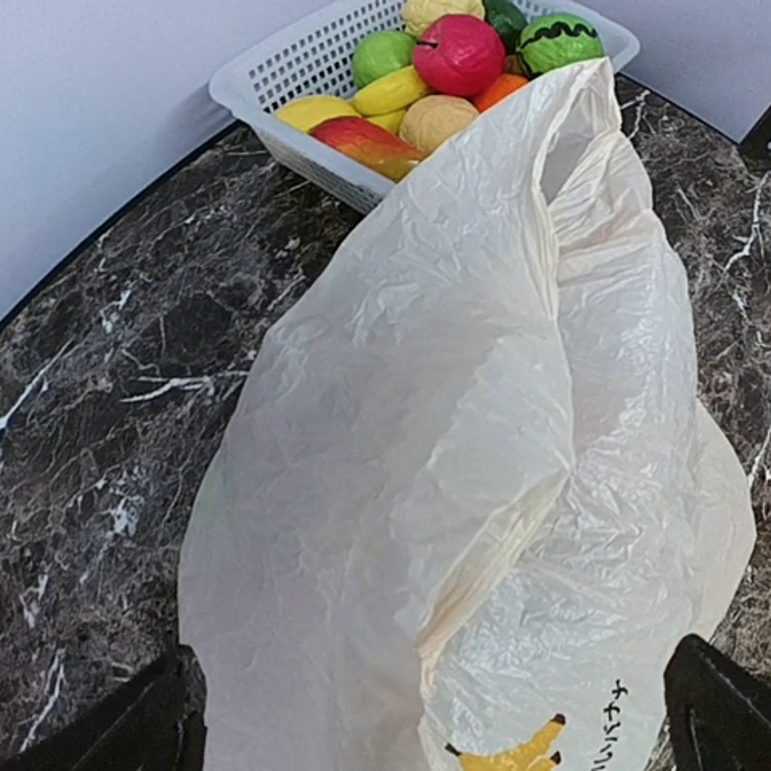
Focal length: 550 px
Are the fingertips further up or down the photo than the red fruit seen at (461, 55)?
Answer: Down.
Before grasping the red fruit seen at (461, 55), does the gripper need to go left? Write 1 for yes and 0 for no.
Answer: 0
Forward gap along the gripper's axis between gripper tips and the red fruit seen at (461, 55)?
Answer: 16in.
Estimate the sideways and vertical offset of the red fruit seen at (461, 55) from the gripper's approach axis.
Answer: 1in to the right, then 7in up.
